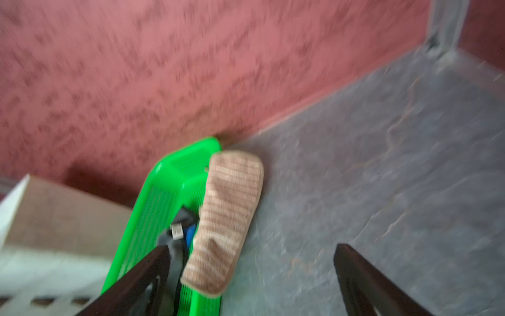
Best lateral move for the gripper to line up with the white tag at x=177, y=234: left.
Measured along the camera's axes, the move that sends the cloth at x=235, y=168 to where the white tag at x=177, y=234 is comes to 131 mm left, 138 mm down and 33 mm forward.
